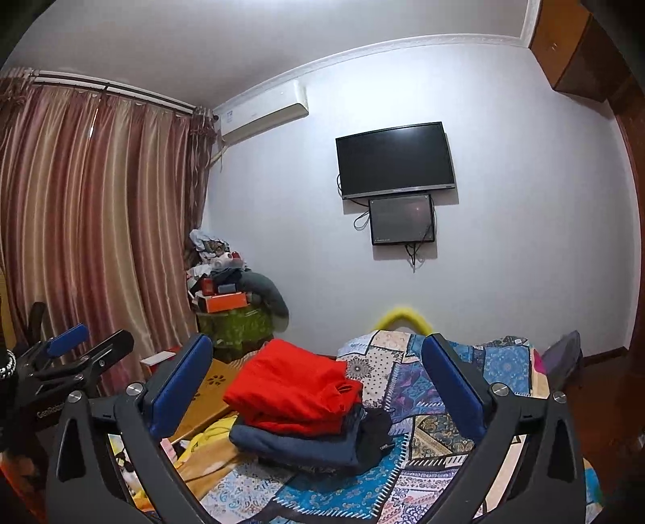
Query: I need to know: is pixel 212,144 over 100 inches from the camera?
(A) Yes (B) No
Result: B
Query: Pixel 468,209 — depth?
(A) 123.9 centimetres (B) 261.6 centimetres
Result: A
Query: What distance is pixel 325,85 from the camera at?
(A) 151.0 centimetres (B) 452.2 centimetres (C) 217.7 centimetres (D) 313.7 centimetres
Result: A
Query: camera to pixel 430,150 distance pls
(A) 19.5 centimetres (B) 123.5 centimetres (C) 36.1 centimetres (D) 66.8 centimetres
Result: B
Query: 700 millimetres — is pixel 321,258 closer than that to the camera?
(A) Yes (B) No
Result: B
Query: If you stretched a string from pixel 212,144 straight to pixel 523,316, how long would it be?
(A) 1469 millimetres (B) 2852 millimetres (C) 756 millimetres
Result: B
